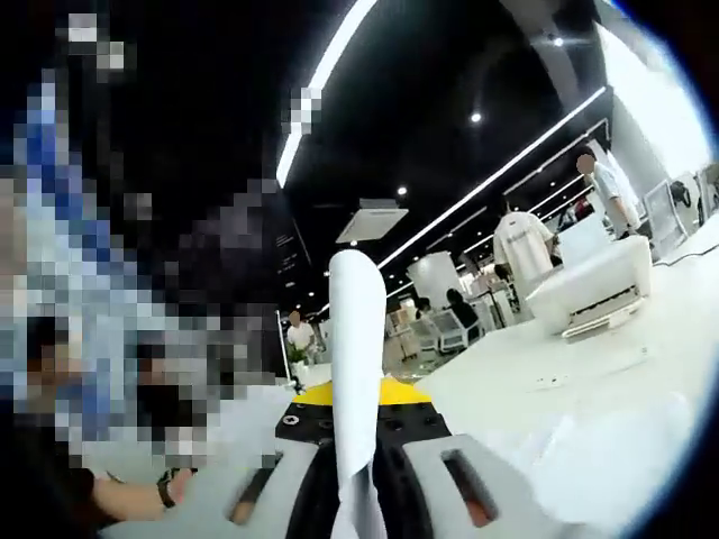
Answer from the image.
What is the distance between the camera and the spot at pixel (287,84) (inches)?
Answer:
Approximately 55.9 inches.
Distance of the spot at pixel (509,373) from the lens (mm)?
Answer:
455 millimeters or so.
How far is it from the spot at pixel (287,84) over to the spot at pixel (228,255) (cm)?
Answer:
Around 160.4 centimeters.
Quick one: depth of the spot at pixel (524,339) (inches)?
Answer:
24.9 inches from the camera.
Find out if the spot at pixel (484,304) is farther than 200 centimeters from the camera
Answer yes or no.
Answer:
yes
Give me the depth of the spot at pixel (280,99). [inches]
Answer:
Approximately 60.4 inches.
